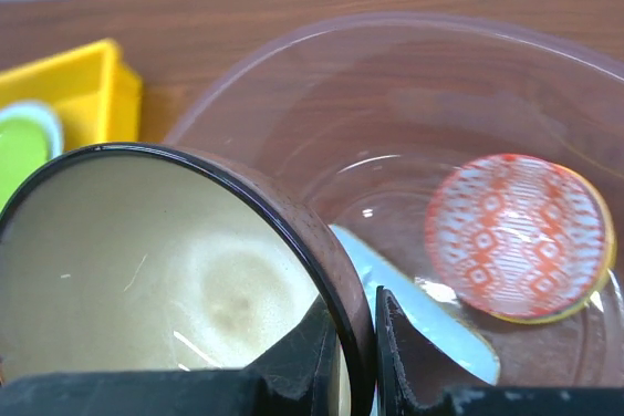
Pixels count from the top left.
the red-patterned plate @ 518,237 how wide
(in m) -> 0.13 m
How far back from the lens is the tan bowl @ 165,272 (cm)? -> 17 cm
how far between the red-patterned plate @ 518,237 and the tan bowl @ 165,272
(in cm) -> 24 cm
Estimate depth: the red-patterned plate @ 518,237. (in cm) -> 31 cm
